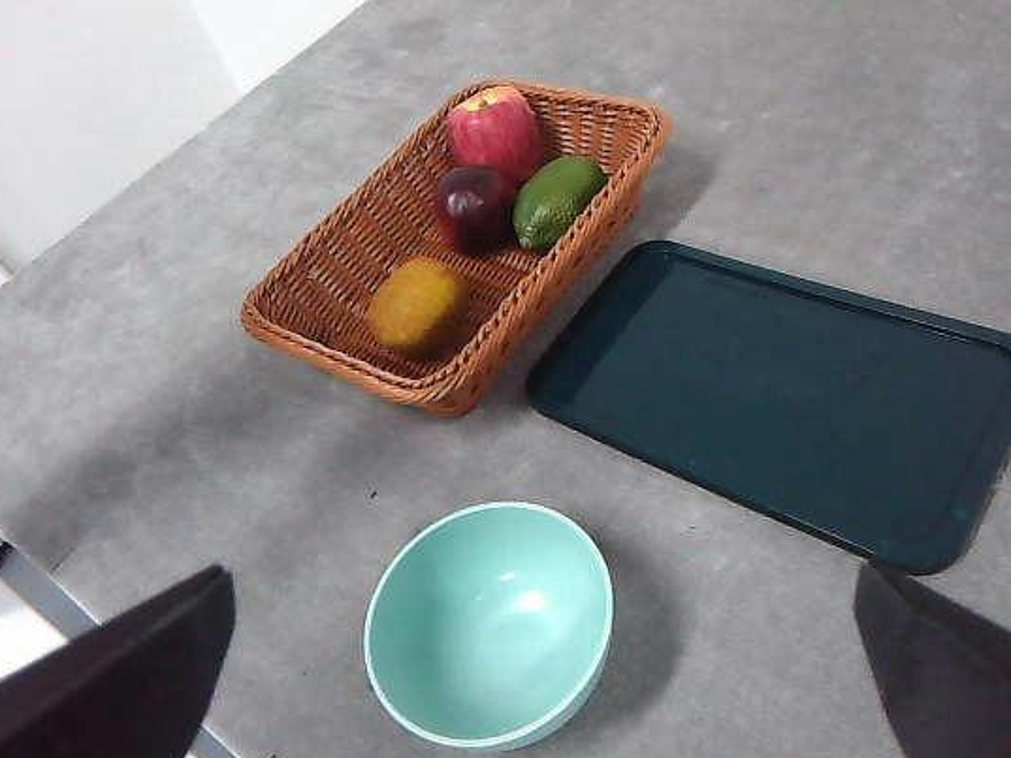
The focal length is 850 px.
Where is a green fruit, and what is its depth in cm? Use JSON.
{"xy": [558, 200], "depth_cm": 56.8}
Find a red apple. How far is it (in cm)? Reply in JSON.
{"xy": [497, 130], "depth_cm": 61.2}
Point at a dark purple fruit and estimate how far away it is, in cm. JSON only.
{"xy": [475, 204], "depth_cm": 58.3}
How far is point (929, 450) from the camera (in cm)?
45.0
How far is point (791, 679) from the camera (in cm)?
39.7
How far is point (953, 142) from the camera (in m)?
0.598
